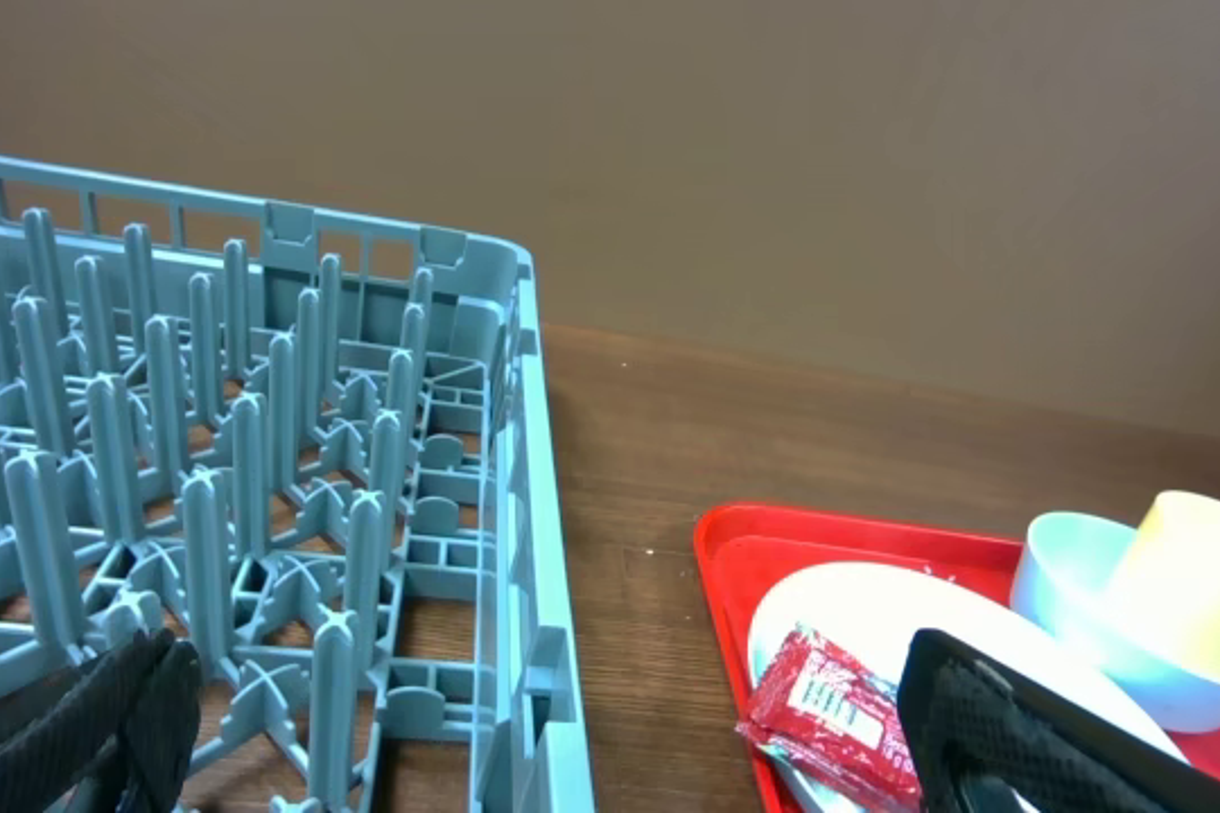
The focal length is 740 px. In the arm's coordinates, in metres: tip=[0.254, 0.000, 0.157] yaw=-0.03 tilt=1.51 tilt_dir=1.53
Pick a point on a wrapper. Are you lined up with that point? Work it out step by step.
Wrapper: at (834, 712)
Going straight down, the gripper lands: below the image
Error right in the image ≈ 0.132 m
Error up in the image ≈ 0.113 m
Image right, in the arm's axes = (cos(yaw), sin(yaw)) = (cos(-0.03), sin(-0.03)) = (1.000, -0.030)
Image up, in the arm's axes = (-sin(yaw), cos(yaw)) = (0.030, 1.000)
Move = error right × image right + error up × image up = 0.132 × (1.000, -0.030) + 0.113 × (0.030, 1.000) = (0.135, 0.109) m
New position = tip + move = (0.254, 0.000) + (0.135, 0.109) = (0.389, 0.109) m
Distance to move = √(0.135² + 0.109²) = 0.174 m
Lined up (within 0.02 m)? 0.174 ≥ 0.02, so no
